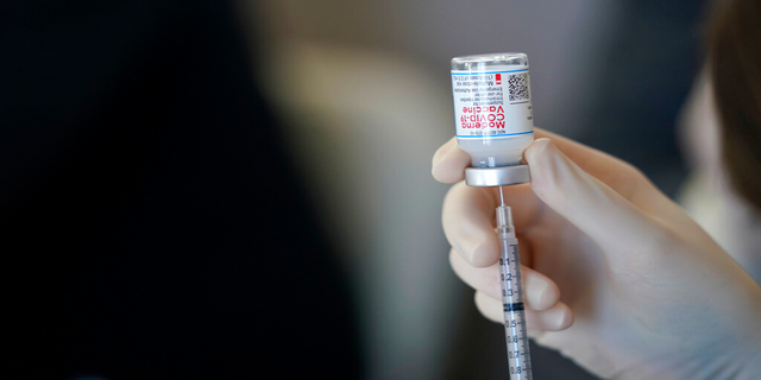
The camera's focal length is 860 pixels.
To grasp the vaccine vial @ [492, 107], what opening width is needed? (Unit: cm) A rough figure will do. Spell it out.
Answer: two centimetres
From the camera, how far is the vaccine vial @ [492, 107]? (Unit: cm) A rough figure will do. Spell it out.
Answer: twenty-six centimetres
